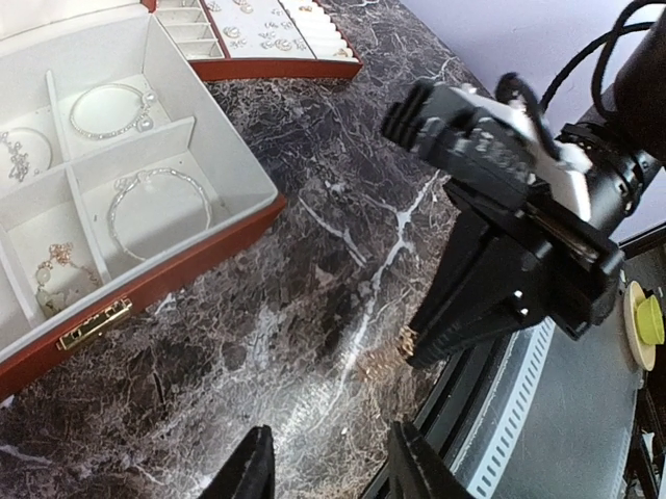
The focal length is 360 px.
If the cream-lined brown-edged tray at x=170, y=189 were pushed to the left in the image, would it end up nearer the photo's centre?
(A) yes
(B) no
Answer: B
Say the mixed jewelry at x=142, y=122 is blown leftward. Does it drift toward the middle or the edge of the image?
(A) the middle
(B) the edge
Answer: B
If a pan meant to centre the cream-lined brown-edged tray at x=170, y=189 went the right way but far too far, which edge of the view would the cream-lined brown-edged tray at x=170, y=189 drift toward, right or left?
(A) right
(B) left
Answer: A
